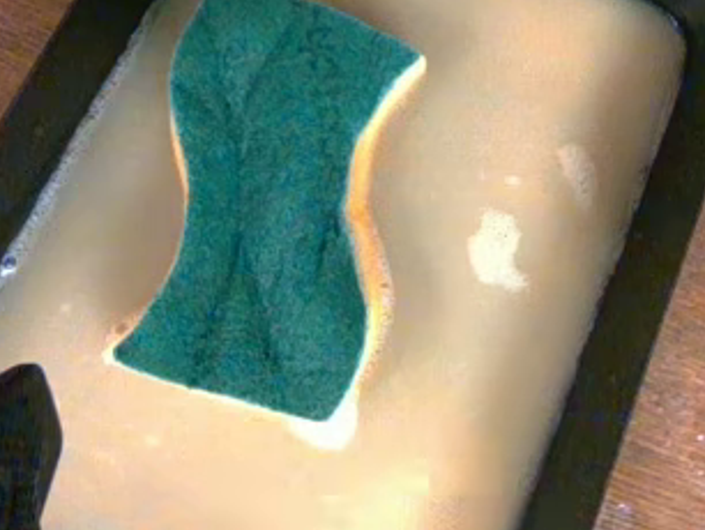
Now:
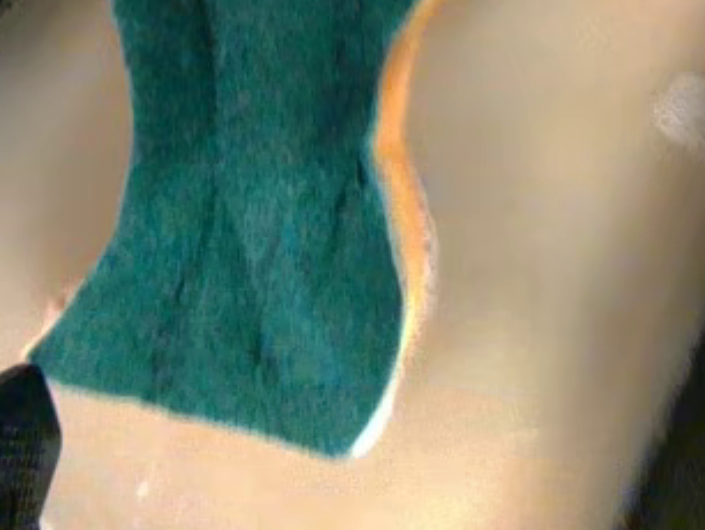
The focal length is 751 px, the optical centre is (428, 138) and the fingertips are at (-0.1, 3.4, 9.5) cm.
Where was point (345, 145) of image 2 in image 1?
[326, 208]
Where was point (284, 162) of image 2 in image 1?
[286, 219]
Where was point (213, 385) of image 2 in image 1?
[237, 373]
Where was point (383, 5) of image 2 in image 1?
[352, 116]
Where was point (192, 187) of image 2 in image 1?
[224, 238]
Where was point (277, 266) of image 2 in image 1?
[280, 289]
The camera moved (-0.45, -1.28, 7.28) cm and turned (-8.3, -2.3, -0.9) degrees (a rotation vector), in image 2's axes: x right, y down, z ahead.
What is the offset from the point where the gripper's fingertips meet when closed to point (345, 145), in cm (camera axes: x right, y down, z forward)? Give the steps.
Match in image 1: (326, 208)
Lens distortion: small
Corrected for the turn = (326, 208) rotated by (8.3, 2.3, 0.9) degrees = (357, 98)
Shift in y = 98 - 145 = -47 px
Pixels from centre = 98 - 138 = -40 px
Depth = (focal length · move down - pixels from centre · move ahead) / shift = (751 · (-1.28) - (-40) · 7.28) / (-47) = (-961.28 - (-291.2)) / (-47) = -670.08 / (-47) = 14.3 cm
Right of the camera = (x - centre x) · depth / focal length = (345 - 428) · 14.3 / 751 = -1.6 cm
Down from the camera = (y - centre y) · depth / focal length = (145 - 138) · 14.3 / 751 = 0.1 cm
Offset = (right, down, depth) - fingertips = (-1.6, 0.1, 14.3) - (-0.1, 3.4, 9.5) = (-1.5, -3.3, 4.8) cm
Between the fingers? no
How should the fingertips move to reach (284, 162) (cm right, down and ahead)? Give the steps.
Match in image 1: (286, 219)
Lens distortion: small
Corrected for the turn = (286, 219) rotated by (8.3, 2.3, 0.9) degrees = (317, 108)
Shift in y = 108 - 162 = -54 px
Pixels from centre = 108 - 138 = -30 px
Depth = (focal length · move down - pixels from centre · move ahead) / shift = (751 · (-1.28) - (-30) · 7.28) / (-54) = (-961.28 - (-218.4)) / (-54) = -742.88 / (-54) = 13.8 cm
Right of the camera = (x - centre x) · depth / focal length = (284 - 428) · 13.8 / 751 = -2.6 cm
Down from the camera = (y - centre y) · depth / focal length = (162 - 138) · 13.8 / 751 = 0.4 cm
Offset = (right, down, depth) - fingertips = (-2.6, 0.4, 13.8) - (-0.1, 3.4, 9.5) = (-2.5, -3.0, 4.3) cm
Between the fingers? no
